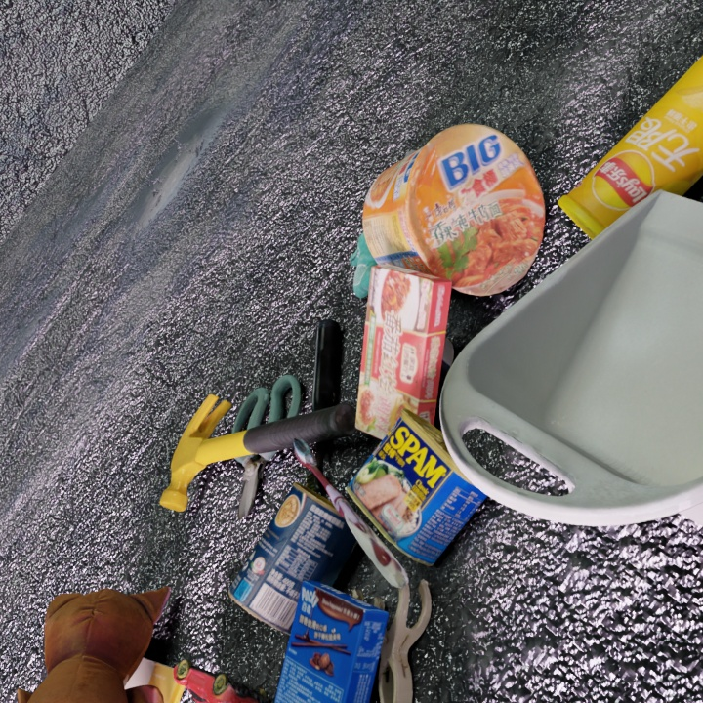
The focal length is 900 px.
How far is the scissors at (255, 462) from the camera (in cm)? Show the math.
Opposite edges: (301, 385), (237, 515)
Actual span parallel to the image plane ≈ 15.4 cm
Apparent span = √((301 - 237)² + (515 - 385)²) = 145 px
Depth = focal length · actual span / apparent span = 900 · 15.4 / 145 = 95.6 cm
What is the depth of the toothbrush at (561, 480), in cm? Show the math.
Opposite edges: (506, 306), (559, 495)
Actual span parallel to the image plane ≈ 15.4 cm
Apparent span = √((559 - 506)² + (495 - 306)²) = 196 px
Depth = focal length · actual span / apparent span = 900 · 15.4 / 196 = 70.7 cm
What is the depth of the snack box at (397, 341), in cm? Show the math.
Opposite edges: (399, 267), (383, 438)
Actual span parallel to the image plane ≈ 15.0 cm
Apparent span = √((399 - 383)² + (438 - 267)²) = 172 px
Depth = focal length · actual span / apparent span = 900 · 15.0 / 172 = 78.5 cm
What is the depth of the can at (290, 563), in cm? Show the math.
Opposite edges: (333, 506), (258, 620)
Actual span parallel to the image plane ≈ 11.7 cm
Apparent span = √((333 - 258)² + (620 - 506)²) = 136 px
Depth = focal length · actual span / apparent span = 900 · 11.7 / 136 = 77.4 cm
